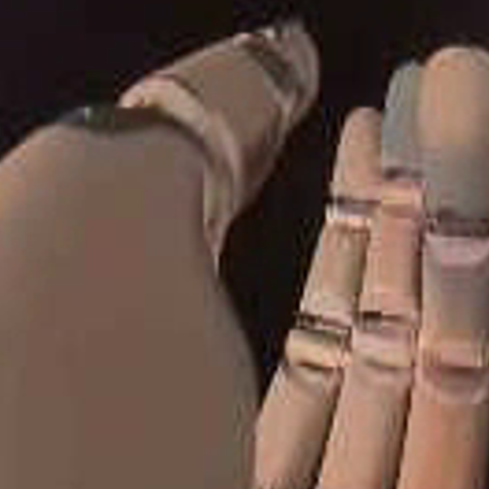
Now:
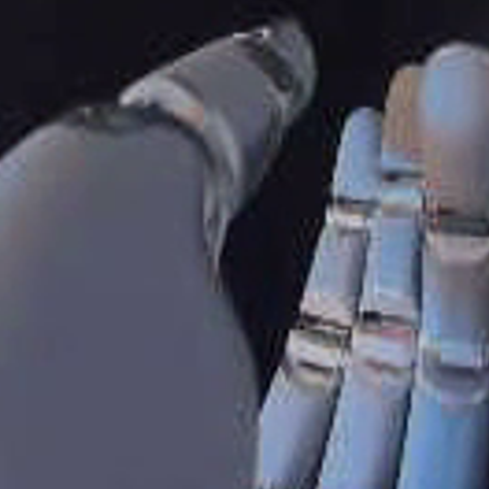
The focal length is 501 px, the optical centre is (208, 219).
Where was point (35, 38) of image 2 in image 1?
out of view
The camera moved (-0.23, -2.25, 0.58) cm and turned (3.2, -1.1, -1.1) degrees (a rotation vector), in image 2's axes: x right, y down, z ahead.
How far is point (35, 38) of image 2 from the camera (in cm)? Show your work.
Match in image 1: out of view, so can't triangulate
Estimated depth ≈ 97.4 cm
